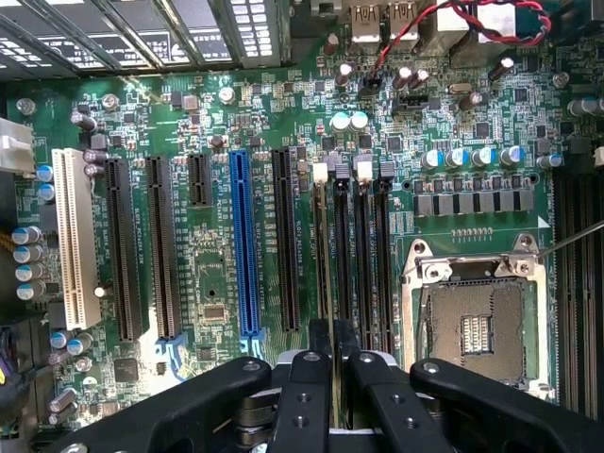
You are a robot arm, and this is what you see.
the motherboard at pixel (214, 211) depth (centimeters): 19.0
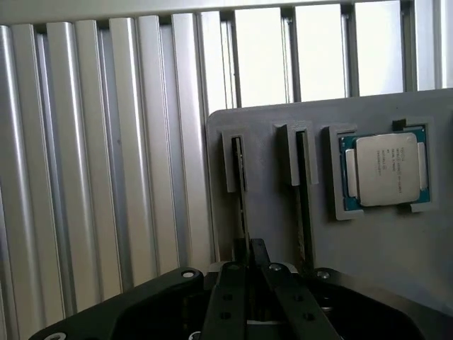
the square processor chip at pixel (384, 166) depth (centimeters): 16.2
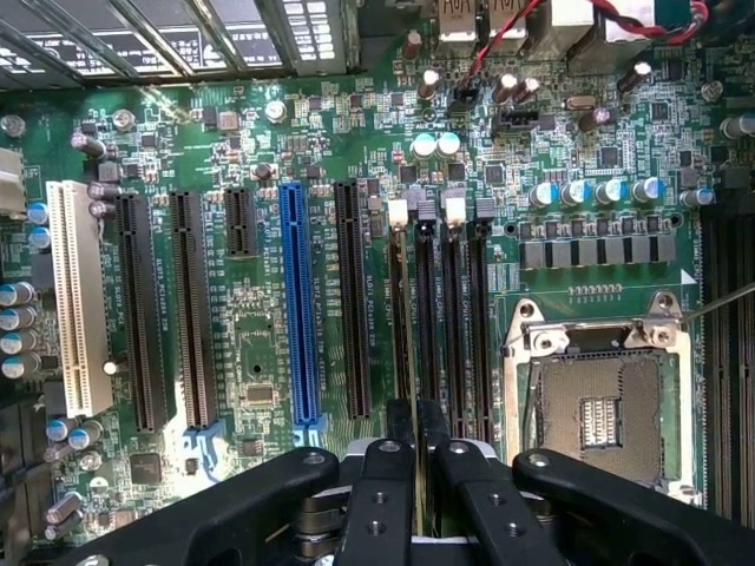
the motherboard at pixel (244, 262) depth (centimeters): 18.2
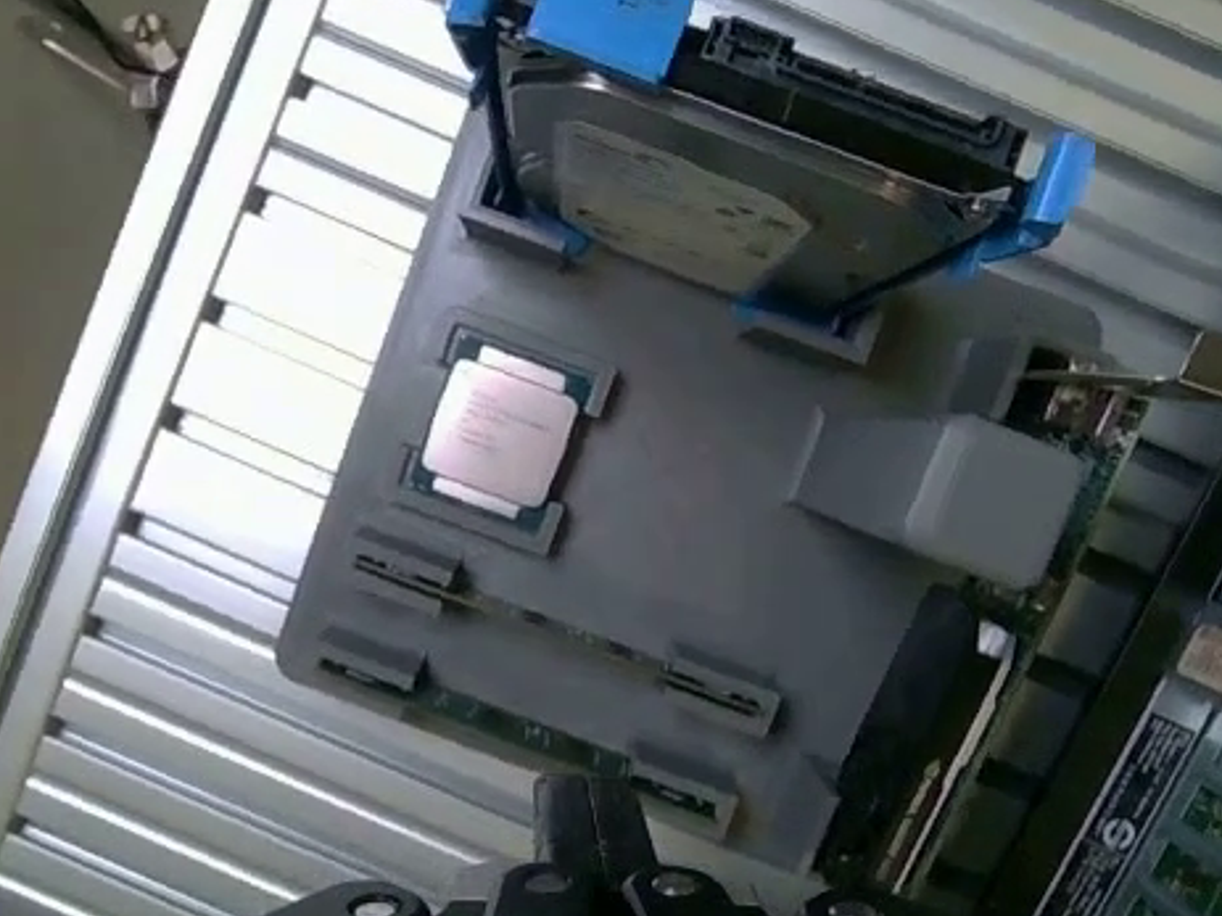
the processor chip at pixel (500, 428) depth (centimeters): 32.8
